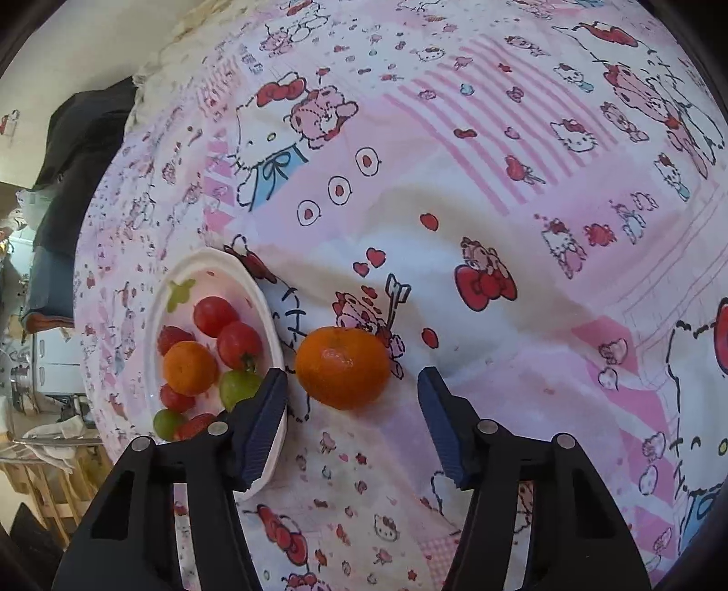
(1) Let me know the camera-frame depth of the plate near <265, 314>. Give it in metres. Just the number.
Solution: 0.153
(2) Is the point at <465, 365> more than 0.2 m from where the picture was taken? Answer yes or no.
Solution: No
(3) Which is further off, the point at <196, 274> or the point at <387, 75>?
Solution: point at <196, 274>
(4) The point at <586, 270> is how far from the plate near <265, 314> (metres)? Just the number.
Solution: 0.159
